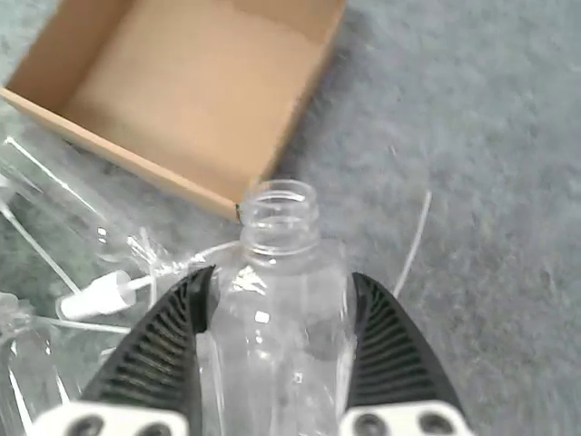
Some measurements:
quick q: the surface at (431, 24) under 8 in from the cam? No
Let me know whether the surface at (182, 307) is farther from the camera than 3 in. Yes
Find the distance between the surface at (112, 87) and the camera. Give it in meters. Somewhere near 0.311 m.
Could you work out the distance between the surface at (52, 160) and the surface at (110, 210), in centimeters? approx 5.9 cm
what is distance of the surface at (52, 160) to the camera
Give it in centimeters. Estimated at 29.1 cm.
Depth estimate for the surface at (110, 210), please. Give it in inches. Roughly 11.1 in.
